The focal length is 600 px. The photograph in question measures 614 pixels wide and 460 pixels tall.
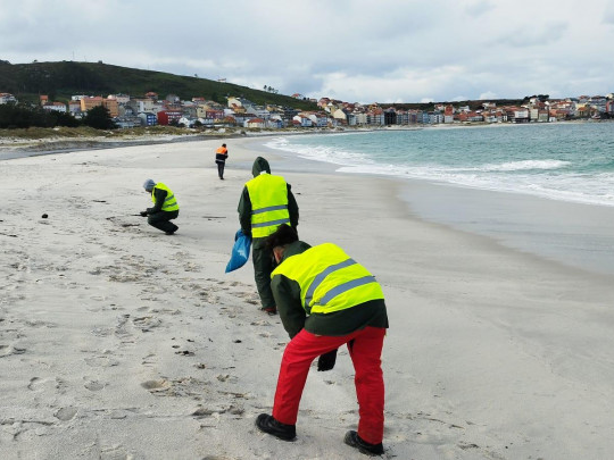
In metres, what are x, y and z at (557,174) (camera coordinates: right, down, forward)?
(9.92, -2.21, 23.25)

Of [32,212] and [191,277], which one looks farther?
[32,212]

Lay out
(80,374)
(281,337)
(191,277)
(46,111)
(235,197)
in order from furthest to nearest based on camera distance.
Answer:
(46,111) → (235,197) → (191,277) → (281,337) → (80,374)

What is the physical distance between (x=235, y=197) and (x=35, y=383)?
12.3 m

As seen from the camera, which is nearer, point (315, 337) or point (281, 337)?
point (315, 337)

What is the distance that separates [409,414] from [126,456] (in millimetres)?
1763

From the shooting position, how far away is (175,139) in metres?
75.0

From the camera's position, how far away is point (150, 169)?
23.8 m

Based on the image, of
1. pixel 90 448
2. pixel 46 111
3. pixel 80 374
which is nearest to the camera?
pixel 90 448

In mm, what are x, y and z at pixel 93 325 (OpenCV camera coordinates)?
(-1697, 763, 4940)

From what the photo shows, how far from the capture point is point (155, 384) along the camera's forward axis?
3.85m

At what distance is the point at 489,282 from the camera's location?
7104 mm

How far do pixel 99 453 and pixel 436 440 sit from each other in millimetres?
1820

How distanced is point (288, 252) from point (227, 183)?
53.6 ft

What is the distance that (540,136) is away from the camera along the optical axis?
74.2m

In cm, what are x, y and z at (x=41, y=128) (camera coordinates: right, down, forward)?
(-2778, -1063, 6531)

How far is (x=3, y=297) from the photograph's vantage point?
5449 mm

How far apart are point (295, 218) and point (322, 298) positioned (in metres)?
2.92

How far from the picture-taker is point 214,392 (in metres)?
3.86

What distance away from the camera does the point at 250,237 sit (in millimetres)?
5979

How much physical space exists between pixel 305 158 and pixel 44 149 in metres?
21.5

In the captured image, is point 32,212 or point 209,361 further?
point 32,212

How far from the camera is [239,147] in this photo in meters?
55.2
